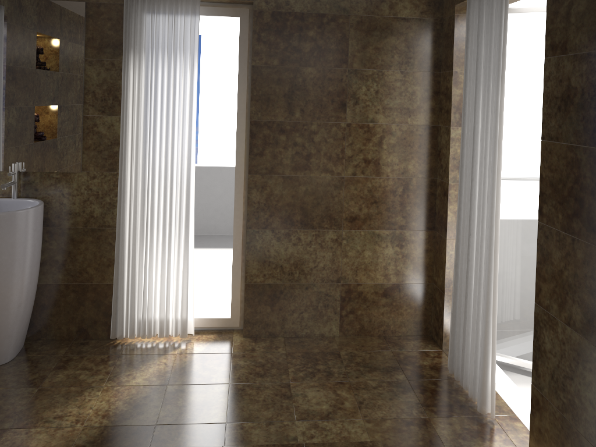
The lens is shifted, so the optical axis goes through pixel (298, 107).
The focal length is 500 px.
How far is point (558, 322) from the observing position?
2034mm

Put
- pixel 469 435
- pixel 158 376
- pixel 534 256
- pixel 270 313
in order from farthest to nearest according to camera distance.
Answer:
pixel 270 313
pixel 534 256
pixel 158 376
pixel 469 435

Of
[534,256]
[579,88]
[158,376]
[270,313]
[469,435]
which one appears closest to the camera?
[579,88]

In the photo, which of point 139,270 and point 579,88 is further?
point 139,270

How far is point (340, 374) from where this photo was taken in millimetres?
2887

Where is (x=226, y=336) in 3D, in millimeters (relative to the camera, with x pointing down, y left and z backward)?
(1502, 473, -3309)

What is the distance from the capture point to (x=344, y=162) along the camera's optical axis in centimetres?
334

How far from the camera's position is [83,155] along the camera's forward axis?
3181 millimetres

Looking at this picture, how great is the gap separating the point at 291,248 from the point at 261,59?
1262 mm

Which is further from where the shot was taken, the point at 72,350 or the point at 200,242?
the point at 200,242

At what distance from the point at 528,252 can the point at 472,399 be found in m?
0.90

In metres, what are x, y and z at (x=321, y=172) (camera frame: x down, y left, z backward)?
(0.43, -0.16, -3.32)

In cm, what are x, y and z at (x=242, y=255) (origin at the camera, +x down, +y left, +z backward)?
(100, 37, -341)

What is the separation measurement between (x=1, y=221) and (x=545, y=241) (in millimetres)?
2735

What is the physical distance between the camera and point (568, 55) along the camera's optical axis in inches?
79.6

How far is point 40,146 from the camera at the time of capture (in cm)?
315

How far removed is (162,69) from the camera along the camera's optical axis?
10.5ft

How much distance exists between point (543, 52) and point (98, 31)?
2736 mm

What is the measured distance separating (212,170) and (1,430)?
3.59 meters

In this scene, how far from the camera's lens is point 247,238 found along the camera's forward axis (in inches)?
129

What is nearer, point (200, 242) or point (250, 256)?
point (250, 256)

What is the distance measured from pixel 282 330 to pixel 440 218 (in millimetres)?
1279

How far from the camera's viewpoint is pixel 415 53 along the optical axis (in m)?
3.37
